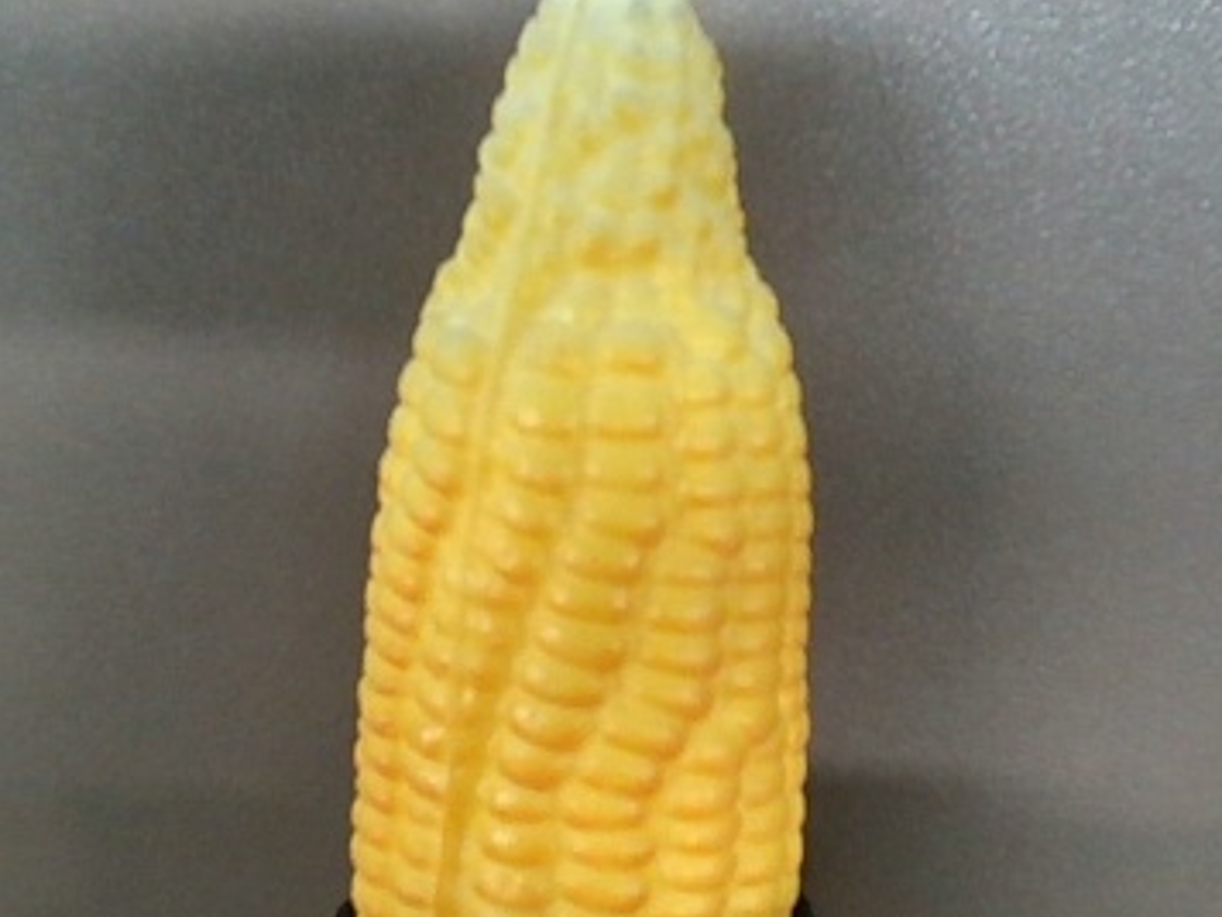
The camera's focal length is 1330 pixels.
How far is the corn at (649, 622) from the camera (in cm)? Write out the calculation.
True size ~ 4.1 cm
Endpoints: (369, 610), (805, 630)
Size in pixels = sqrt((805 - 369)**2 + (630 - 610)**2) = 436 px
Distance = focal length * true size / size in pixels = 1330 * 4.1 / 436 = 12.5 cm
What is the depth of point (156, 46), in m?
0.138
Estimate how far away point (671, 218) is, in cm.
11.5
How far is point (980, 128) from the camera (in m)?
0.136
